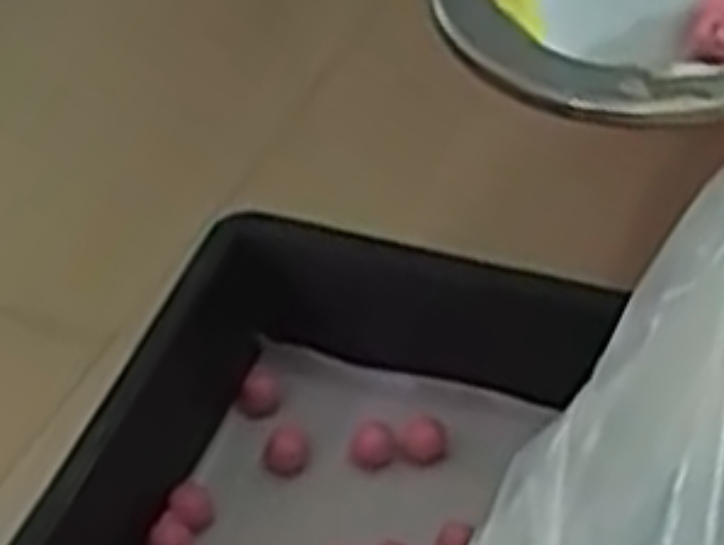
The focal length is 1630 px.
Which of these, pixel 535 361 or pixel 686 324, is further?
pixel 535 361

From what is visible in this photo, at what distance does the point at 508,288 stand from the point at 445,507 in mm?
150

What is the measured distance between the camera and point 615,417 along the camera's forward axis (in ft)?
0.78

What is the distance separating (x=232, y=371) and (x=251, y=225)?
0.358ft

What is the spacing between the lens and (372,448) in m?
1.09

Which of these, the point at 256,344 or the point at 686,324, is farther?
the point at 256,344

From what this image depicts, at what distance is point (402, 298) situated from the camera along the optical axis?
1081mm

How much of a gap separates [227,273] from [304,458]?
0.14 meters

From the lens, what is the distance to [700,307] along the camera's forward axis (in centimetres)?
24.1

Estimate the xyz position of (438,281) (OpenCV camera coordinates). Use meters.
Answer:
(0.050, 0.006, 1.062)

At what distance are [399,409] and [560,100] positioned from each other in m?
0.82

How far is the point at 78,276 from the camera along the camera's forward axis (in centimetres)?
238.7

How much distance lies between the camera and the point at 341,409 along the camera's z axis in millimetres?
1108

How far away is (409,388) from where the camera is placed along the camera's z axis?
112.9cm

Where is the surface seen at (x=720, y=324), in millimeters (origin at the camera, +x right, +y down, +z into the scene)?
(52, 8, 236)

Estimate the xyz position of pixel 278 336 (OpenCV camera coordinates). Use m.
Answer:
(-0.058, 0.045, 1.131)

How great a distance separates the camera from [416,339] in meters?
1.10

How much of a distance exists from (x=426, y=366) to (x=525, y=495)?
0.87m

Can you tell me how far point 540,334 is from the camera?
1043mm
